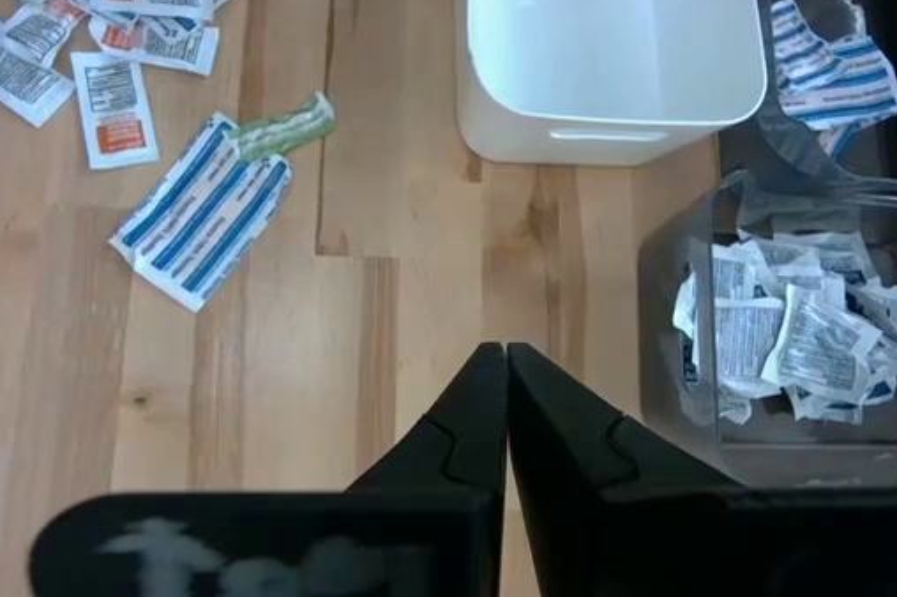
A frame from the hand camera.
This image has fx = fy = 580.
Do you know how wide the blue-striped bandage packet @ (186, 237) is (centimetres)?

7.5 cm

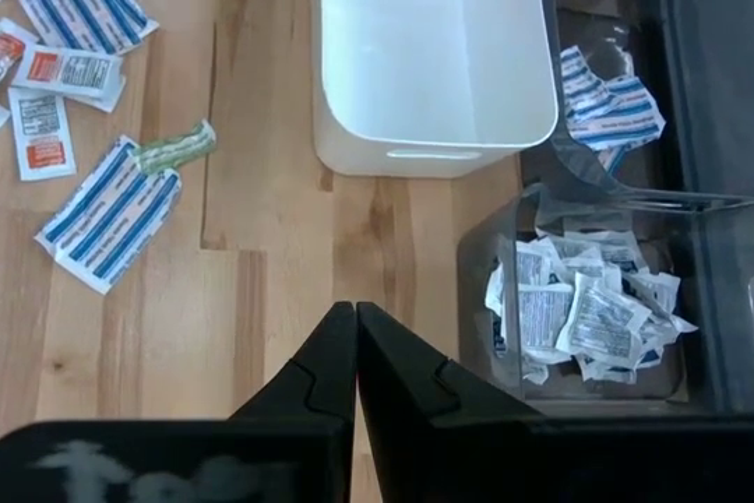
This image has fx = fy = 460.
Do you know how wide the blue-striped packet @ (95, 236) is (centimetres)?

7.6 cm

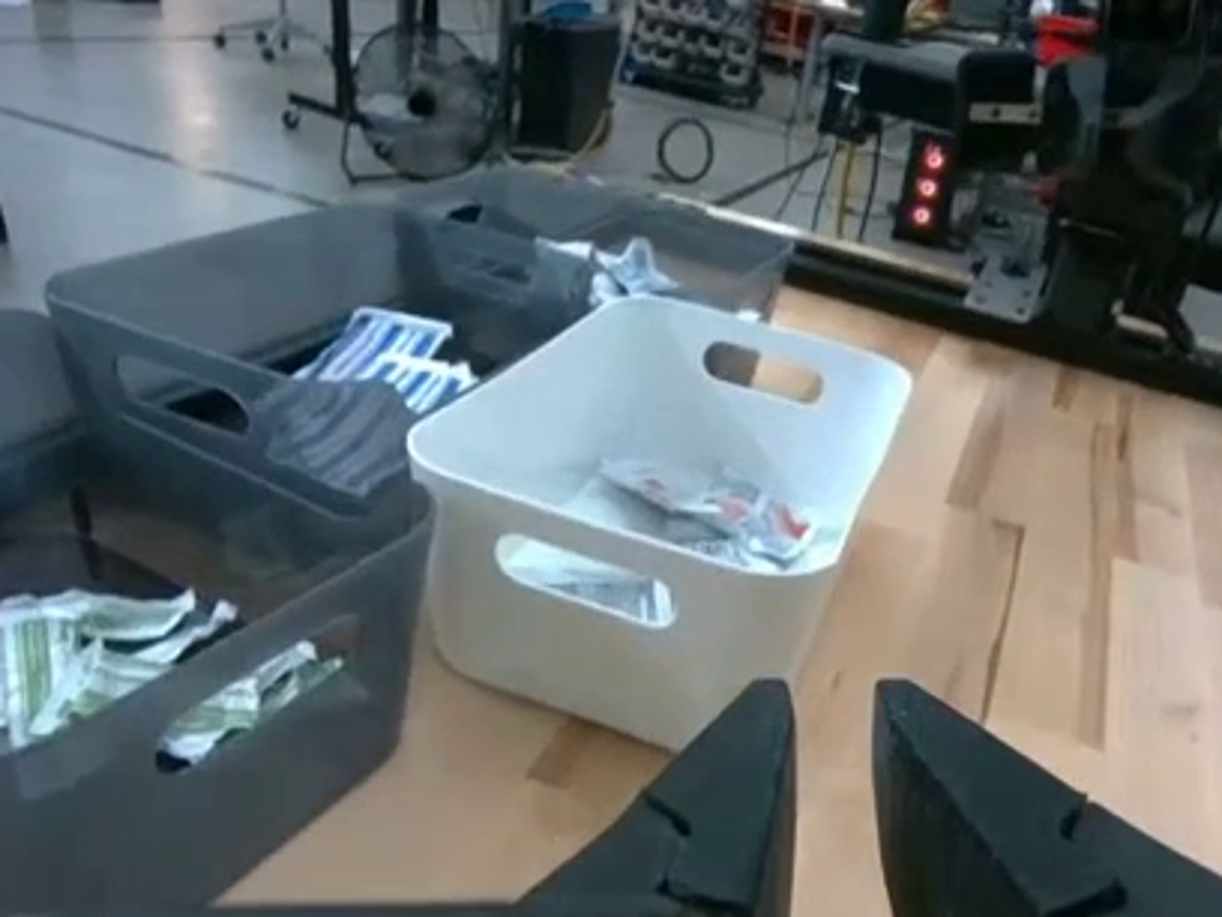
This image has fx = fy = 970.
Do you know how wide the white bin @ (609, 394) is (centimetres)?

12.9 cm

